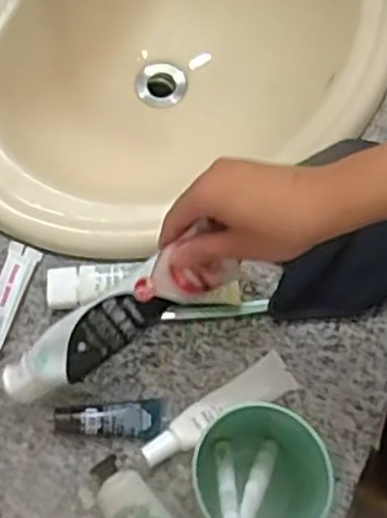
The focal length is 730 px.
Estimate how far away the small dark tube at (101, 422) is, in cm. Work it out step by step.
Edges: (54, 429), (164, 418)
Real size ~ 8.5 cm
Apparent size = sqrt((164 - 54)**2 + (429 - 418)**2) = 111 px
Depth = focal length * real size / apparent size = 730 * 8.5 / 111 = 55.9 cm
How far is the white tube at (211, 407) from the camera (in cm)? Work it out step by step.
Edges: (140, 452), (287, 368)
Real size ~ 13.0 cm
Apparent size = sqrt((287 - 140)**2 + (452 - 368)**2) = 169 px
Depth = focal length * real size / apparent size = 730 * 13.0 / 169 = 56.2 cm
